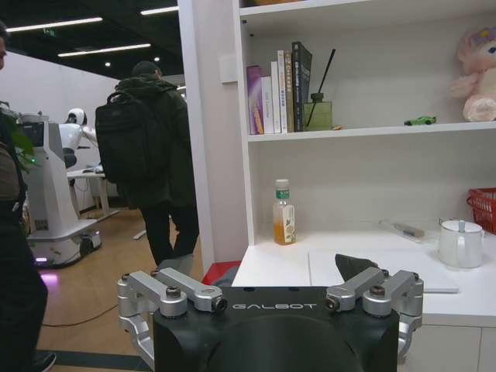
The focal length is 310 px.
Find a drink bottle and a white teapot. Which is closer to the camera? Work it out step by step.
Drink bottle: at (283, 214), depth ≈ 92.7 cm
White teapot: at (461, 242), depth ≈ 72.6 cm
Compare the depths: 72.6 < 92.7
Closer: white teapot
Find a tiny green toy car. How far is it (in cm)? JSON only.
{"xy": [419, 121], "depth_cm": 86.3}
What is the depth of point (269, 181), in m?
1.154
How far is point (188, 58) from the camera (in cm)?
110.0
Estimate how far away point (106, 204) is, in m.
4.140
